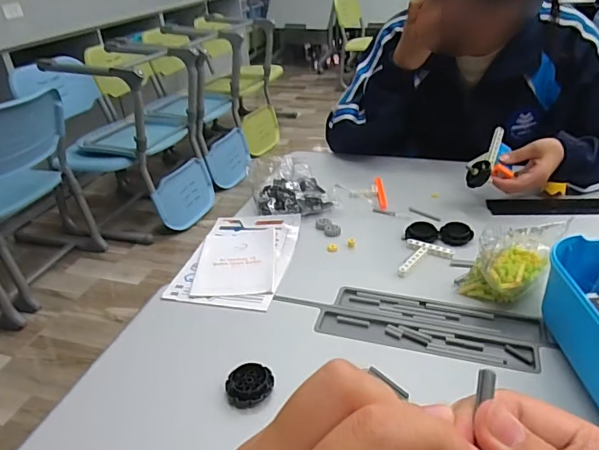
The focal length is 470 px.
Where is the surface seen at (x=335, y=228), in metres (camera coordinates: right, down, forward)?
(0.055, 0.005, 0.719)

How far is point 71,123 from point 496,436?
1.969 m

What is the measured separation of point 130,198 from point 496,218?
168.0 cm

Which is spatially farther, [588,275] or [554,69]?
[554,69]

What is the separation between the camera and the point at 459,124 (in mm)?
974

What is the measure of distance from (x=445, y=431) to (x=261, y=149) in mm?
2256

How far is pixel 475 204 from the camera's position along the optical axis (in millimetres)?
771

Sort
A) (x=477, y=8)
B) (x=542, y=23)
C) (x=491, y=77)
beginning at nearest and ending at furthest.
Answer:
(x=477, y=8) → (x=542, y=23) → (x=491, y=77)

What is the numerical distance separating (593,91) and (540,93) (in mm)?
85

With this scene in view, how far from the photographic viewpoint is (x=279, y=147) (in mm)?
2395

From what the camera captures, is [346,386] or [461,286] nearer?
[346,386]

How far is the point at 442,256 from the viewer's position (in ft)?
2.136

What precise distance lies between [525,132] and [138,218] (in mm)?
1761

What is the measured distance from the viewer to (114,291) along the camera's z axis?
61.58 inches

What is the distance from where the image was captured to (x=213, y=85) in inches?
95.50

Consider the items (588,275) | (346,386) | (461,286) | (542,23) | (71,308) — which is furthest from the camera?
(71,308)

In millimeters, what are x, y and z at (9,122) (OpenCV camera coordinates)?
(-805, -285, 1293)

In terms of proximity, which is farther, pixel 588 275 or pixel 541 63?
pixel 541 63

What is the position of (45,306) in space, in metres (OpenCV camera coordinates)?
(-0.809, 0.258, 1.488)

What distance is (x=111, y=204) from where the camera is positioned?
78.58 inches

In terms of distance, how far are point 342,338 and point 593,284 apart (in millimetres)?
278

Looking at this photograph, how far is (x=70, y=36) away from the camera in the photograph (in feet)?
6.357

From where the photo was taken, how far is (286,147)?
7.771 feet
